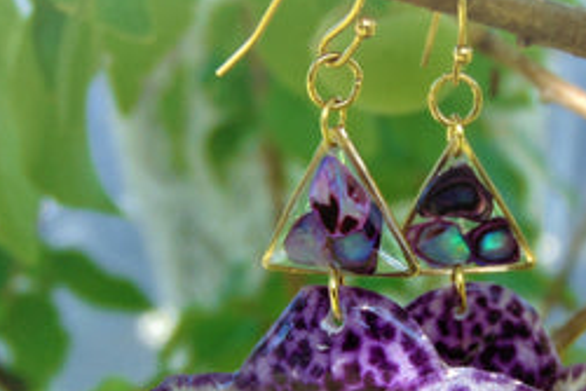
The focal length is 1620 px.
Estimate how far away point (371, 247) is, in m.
0.179
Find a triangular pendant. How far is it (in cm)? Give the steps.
Location: (338, 221)
Opposite edges: (317, 148), (362, 275)
Size in the image = sqrt((362 - 317)^2 + (275 - 148)^2) = 135 px
Real size: about 1.5 cm
Depth = focal length * real size / size in the image = 1620 * 1.5 / 135 = 18.0 cm
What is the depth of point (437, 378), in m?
0.170
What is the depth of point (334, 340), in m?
0.173
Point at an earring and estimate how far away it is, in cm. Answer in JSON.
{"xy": [462, 188], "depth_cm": 18.6}
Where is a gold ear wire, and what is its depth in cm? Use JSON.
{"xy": [455, 66], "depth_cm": 19.0}
